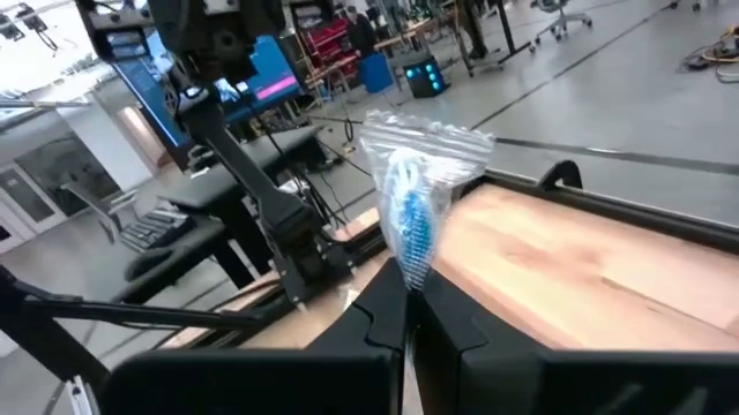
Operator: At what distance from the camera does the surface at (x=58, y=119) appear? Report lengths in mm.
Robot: 4572 mm.
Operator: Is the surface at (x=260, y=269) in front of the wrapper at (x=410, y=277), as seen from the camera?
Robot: No.
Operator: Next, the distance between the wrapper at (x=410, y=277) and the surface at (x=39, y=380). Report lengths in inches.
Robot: 145.1 in.
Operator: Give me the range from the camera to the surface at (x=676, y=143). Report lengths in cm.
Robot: 200.0 cm.
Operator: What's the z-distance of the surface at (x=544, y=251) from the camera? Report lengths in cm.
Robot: 50.6 cm.
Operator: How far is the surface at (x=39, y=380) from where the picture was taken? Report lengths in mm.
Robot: 2643 mm.
